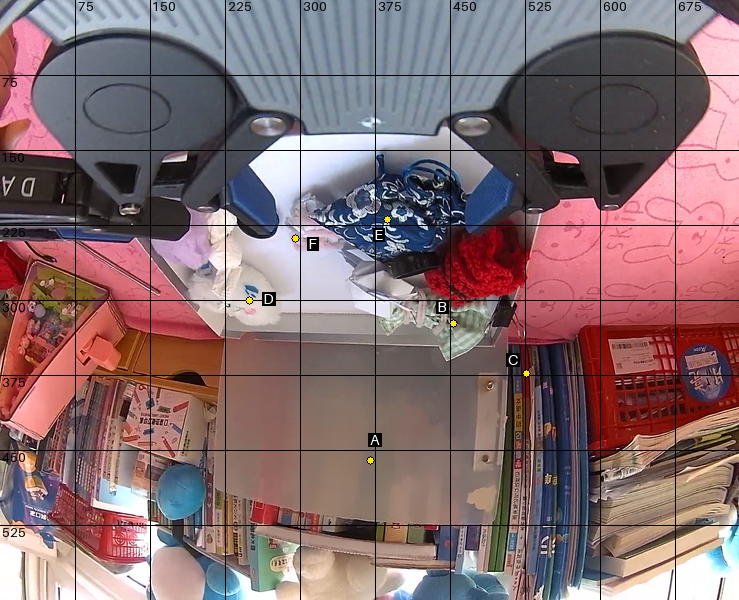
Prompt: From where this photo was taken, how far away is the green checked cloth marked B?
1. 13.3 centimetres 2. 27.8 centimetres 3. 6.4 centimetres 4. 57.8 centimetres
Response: 2

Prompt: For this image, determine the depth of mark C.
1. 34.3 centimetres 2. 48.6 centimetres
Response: 1

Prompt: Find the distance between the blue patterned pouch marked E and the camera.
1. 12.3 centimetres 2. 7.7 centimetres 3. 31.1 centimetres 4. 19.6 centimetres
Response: 4

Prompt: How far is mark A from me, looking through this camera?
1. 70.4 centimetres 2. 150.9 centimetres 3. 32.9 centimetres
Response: 3

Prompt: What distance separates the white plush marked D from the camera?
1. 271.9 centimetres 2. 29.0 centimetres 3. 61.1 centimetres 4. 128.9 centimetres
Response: 2

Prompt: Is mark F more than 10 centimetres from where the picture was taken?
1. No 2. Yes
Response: 2

